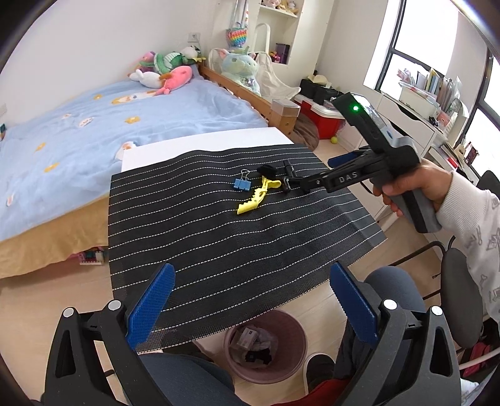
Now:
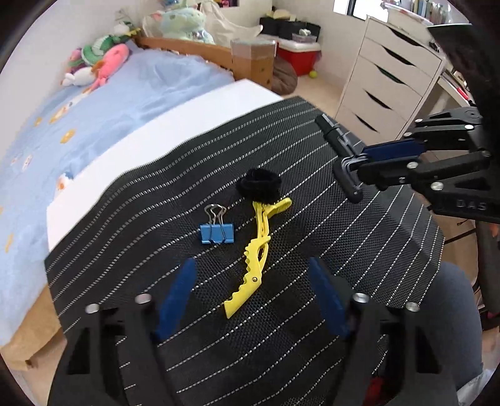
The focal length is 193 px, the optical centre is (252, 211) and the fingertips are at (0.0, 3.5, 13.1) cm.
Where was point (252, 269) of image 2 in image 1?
[255, 197]
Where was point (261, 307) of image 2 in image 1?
[255, 218]
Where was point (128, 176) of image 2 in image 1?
[198, 152]
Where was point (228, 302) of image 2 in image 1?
[241, 205]
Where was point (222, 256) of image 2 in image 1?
[241, 195]
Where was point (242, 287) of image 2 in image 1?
[249, 202]
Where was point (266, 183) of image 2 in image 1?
[270, 169]
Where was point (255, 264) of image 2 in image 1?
[257, 196]
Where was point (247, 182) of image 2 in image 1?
[261, 167]
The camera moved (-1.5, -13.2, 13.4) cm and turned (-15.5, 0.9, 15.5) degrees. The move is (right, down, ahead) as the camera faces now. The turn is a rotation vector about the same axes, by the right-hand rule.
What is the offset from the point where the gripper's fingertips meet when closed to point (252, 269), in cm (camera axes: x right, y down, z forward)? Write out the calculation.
In image 1: (255, 197)
Lens distortion: small
Without the rotation = (255, 197) rotated by (15.5, -0.9, -15.5) degrees = (241, 143)
Parallax in y = 143 − 269 = -126 px
Pixels from centre = 143 − 211 = -68 px
Depth = (focal length × move down − pixels from centre × move ahead) / parallax = (193 × (-13.2) − (-68) × 13.4) / (-126) = (-2547.6 − (-911.2)) / (-126) = -1636.4 / (-126) = 13.0 cm
Right of the camera = (x − centre x) × depth / focal length = (252 − 252) × 13.0 / 193 = 0.0 cm
Down from the camera = (y − centre y) × depth / focal length = (269 − 211) × 13.0 / 193 = 3.9 cm
Offset = (right, down, depth) − fingertips = (0.0, 3.9, 13.0) − (0.0, 3.5, 13.1) = (0.0, 0.4, -0.1) cm
Between the fingers? yes
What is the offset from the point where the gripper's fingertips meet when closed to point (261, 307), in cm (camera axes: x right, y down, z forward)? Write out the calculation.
In image 1: (255, 218)
Lens distortion: small
Without the rotation = (255, 218) rotated by (15.5, -0.9, -15.5) degrees = (247, 165)
Parallax in y = 165 − 307 = -142 px
Pixels from centre = 165 − 211 = -46 px
Depth = (focal length × move down − pixels from centre × move ahead) / parallax = (193 × (-13.2) − (-46) × 13.4) / (-142) = (-2547.6 − (-616.4)) / (-142) = -1931.2 / (-142) = 13.6 cm
Right of the camera ≈ 0.7 cm
Down from the camera ≈ 7.4 cm
Offset = (right, down, depth) − fingertips = (0.7, 7.4, 13.6) − (0.0, 3.5, 13.1) = (0.7, 3.9, 0.5) cm
Between the fingers? no
